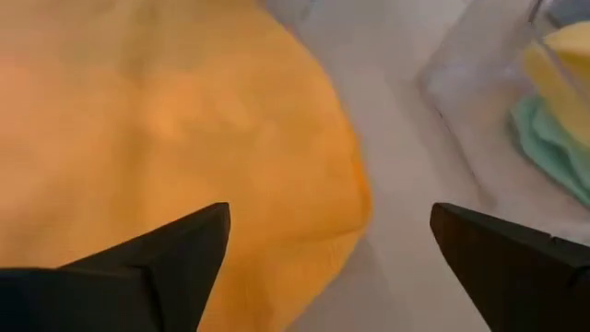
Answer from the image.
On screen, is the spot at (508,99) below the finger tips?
No.

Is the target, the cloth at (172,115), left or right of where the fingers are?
Left.

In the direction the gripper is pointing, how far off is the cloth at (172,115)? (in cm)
6.4 cm.

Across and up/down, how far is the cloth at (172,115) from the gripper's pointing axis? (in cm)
Left 7.6 cm / up 2.5 cm.

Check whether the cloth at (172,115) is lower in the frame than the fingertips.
No.

